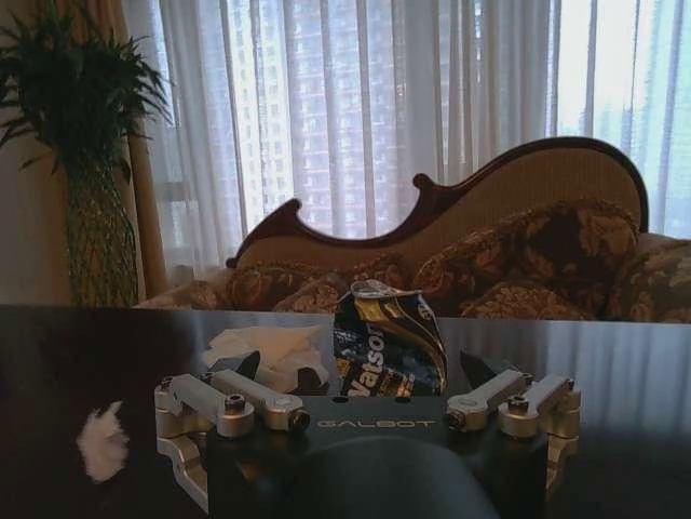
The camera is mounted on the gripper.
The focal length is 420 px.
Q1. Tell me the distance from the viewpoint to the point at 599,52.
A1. 1988 mm

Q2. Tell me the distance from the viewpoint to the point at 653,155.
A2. 2008 mm

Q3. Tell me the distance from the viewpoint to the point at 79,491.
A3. 247 mm

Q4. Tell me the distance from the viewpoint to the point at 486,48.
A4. 2092 mm

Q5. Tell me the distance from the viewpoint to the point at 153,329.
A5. 529 mm

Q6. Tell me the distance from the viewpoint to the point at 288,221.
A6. 1863 mm

